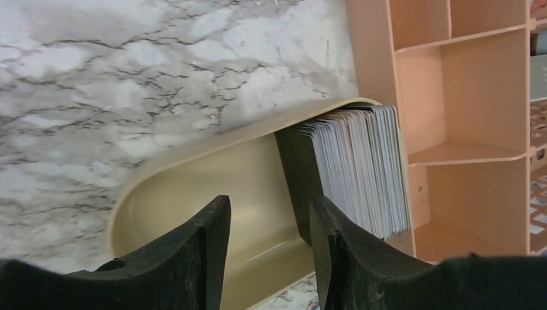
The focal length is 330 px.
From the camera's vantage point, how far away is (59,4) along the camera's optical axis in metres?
0.17

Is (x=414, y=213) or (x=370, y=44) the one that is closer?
(x=370, y=44)

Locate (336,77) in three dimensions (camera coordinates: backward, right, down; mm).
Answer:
(-244, 47, -58)

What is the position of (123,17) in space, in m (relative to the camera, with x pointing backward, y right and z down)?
(-0.187, -0.084, -0.077)

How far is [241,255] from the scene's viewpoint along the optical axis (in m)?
0.23

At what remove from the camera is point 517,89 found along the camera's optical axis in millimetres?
203

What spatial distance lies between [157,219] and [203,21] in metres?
0.13

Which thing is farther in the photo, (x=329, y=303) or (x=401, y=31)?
(x=401, y=31)

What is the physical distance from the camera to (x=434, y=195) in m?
0.29

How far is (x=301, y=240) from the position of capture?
242 mm

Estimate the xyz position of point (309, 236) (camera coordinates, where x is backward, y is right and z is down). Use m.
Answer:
(-0.230, 0.026, 0.058)

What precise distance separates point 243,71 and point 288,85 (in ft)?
0.11

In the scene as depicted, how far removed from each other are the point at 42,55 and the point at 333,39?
7.08 inches

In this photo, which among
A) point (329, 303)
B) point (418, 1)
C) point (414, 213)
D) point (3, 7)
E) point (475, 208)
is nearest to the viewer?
point (329, 303)

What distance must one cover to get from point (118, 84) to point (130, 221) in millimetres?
81

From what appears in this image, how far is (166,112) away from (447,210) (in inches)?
9.73

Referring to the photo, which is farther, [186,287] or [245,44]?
[245,44]

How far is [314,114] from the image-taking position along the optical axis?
0.19 metres

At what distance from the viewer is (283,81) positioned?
0.23m

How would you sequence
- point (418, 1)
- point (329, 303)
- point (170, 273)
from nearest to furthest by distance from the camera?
point (170, 273)
point (329, 303)
point (418, 1)

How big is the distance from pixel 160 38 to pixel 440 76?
0.675 feet

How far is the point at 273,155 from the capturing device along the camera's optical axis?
0.755 feet

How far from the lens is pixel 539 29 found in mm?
260
